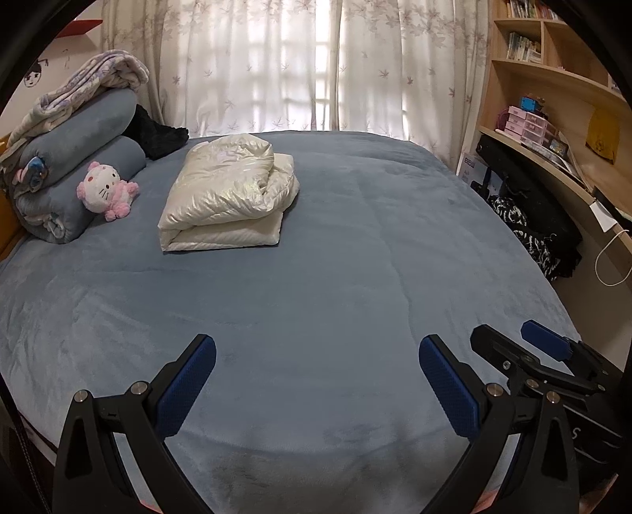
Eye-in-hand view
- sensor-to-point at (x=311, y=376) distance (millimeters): 301
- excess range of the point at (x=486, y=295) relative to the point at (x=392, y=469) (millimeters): 225
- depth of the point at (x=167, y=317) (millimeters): 361
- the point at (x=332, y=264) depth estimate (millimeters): 466
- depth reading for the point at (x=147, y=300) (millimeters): 382
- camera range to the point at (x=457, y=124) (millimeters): 1070
